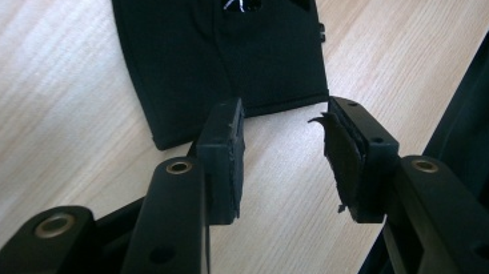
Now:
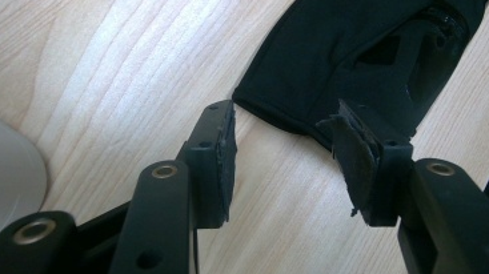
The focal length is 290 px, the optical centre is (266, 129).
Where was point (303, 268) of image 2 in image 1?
[240, 228]
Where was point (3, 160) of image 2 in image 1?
out of view
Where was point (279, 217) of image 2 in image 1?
hidden
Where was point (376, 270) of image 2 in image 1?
[315, 231]
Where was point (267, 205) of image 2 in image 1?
hidden
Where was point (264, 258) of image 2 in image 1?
hidden
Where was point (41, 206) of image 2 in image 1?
out of view
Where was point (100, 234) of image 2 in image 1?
on the gripper
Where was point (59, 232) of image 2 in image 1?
on the gripper
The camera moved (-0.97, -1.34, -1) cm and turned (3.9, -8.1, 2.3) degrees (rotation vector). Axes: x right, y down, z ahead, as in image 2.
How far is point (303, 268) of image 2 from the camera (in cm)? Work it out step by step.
Same point in image 1: (240, 228)
Lens distortion: small
Corrected for the turn = (240, 228) rotated by (-3.9, 8.1, -2.3) degrees = (285, 251)
Parallax in x = 285 − 303 = -18 px
Pixels from centre = 285 − 266 = 19 px
Depth = (focal length × move right − pixels from centre × move ahead) ÷ parallax = (290 × (-0.97) − 19 × (-1)) ÷ (-18) = (-281.3 − (-19)) ÷ (-18) = -262.3 ÷ (-18) = 14.6 cm
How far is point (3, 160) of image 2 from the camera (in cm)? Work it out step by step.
Same point in image 1: out of view, so can't triangulate
Estimated depth ≈ 11.5 cm
